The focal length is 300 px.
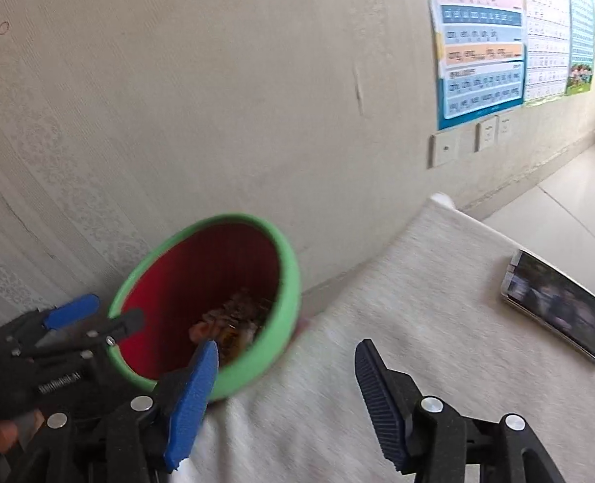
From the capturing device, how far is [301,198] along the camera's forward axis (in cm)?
56.3

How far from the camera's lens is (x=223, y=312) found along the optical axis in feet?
1.532

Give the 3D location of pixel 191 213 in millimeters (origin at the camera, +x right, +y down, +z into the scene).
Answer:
(-178, -49, 486)

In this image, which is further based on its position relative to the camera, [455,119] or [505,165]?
[505,165]

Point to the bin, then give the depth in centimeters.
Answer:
(280,255), 31.4 centimeters

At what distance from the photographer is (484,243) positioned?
308mm

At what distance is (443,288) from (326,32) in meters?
0.393

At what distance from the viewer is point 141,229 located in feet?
1.512

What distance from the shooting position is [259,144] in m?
0.460

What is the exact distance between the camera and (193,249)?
16.52 inches

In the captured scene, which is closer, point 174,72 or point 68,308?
point 68,308

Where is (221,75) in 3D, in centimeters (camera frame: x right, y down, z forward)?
(-10.2, -23.5, 36.7)

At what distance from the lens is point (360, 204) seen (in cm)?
63.4

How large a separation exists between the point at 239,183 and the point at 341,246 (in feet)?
0.992

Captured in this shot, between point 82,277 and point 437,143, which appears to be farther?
point 437,143

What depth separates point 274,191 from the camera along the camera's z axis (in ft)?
1.733

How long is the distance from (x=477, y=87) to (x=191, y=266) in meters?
0.715

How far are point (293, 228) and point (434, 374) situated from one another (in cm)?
41.8
